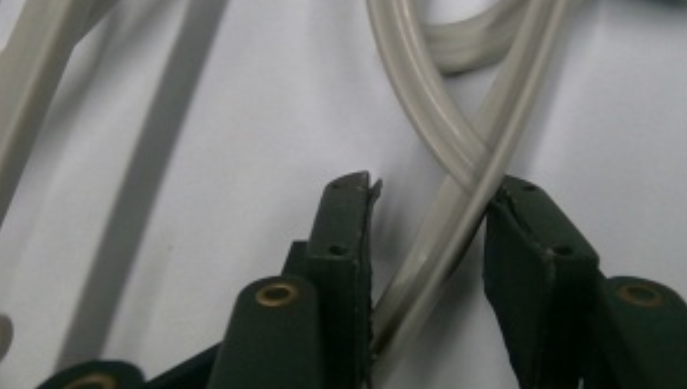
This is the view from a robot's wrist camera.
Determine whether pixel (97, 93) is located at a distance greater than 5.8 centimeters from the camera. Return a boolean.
true
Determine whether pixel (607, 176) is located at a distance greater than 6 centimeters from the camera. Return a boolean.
true
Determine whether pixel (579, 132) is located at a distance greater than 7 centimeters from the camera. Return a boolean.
true
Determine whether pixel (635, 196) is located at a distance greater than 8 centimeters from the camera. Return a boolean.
true
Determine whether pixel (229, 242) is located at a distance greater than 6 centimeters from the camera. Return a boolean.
true
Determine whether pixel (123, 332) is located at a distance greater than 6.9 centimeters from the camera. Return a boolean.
true
